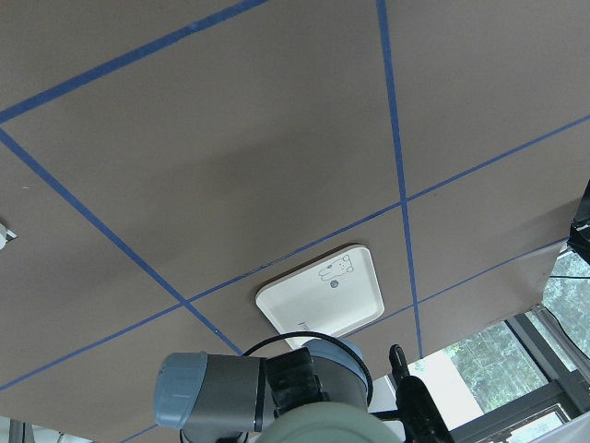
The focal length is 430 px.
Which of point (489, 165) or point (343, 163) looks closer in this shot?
point (343, 163)

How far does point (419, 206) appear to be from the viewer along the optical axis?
72.9 cm

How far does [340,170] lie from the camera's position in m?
0.60

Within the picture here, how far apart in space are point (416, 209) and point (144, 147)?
45.9 centimetres

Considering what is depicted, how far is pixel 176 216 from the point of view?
562 millimetres

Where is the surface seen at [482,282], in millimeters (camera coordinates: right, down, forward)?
(464, 147, 1058)

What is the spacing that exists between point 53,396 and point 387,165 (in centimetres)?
71.7

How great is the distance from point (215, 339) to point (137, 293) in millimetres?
223

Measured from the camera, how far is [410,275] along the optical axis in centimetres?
90.3

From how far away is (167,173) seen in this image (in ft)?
1.67

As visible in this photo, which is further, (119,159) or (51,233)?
(51,233)

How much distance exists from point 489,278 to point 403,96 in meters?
0.68

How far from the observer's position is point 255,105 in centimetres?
48.1

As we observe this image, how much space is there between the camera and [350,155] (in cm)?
58.7

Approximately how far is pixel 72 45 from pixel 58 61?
0.79 inches

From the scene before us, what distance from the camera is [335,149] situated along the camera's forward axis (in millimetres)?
569

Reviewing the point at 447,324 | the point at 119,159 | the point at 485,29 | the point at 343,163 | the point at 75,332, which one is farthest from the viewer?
the point at 447,324

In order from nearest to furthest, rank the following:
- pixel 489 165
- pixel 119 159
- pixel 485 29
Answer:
pixel 119 159 → pixel 485 29 → pixel 489 165

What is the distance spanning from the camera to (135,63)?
1.327 ft

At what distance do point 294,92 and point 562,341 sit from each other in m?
1.16

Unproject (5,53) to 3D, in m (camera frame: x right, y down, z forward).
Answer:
(-0.247, -0.145, 0.362)

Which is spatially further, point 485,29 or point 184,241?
point 184,241

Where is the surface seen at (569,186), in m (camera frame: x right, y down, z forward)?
(0.549, -0.073, 0.854)
